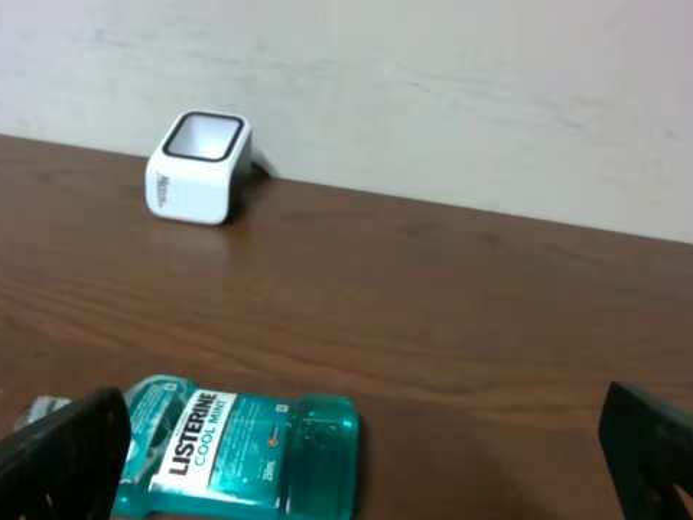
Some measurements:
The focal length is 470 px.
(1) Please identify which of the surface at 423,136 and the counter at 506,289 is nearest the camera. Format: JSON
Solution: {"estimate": "counter at 506,289"}
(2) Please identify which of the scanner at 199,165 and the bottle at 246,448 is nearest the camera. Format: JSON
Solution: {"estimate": "bottle"}
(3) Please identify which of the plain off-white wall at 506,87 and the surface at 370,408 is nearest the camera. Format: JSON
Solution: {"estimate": "surface at 370,408"}
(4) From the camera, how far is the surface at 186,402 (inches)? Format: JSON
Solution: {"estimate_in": 9.9}
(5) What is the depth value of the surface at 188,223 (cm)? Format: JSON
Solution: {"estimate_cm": 48.7}
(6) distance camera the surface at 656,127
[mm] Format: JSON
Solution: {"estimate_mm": 506}
